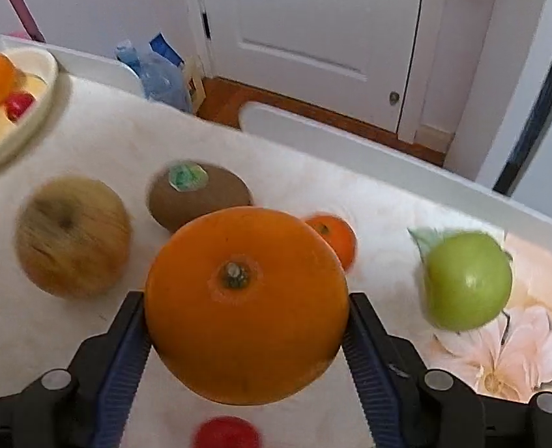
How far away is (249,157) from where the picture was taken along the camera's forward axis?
11.15 inches

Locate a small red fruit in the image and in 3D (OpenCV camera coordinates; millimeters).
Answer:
[227,445], at (-20, 100, 160)

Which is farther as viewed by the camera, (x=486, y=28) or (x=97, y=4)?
(x=97, y=4)

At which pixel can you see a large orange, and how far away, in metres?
(246, 307), 0.093 metres

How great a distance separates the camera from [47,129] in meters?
0.32

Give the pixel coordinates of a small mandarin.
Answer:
(334, 236)

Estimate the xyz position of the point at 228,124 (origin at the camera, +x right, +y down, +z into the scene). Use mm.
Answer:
(-166, -350, 1376)

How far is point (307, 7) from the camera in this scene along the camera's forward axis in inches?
42.92

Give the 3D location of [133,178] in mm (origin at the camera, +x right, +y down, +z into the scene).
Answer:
(-104, -33, 279)

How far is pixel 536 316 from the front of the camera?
204 millimetres

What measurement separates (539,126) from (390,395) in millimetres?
259

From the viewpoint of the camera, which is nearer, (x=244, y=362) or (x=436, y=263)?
(x=244, y=362)

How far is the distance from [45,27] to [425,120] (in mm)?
1164

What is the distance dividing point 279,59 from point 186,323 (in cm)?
135.3

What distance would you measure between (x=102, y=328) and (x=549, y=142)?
32.6cm

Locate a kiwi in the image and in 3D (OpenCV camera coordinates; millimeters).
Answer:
(199, 194), at (-44, -17, 227)

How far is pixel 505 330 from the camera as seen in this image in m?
0.20

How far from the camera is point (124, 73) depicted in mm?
313

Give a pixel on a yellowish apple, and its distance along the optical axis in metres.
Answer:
(73, 238), 0.190 metres

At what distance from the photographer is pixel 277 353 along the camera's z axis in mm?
93

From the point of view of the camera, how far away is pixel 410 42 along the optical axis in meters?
1.01
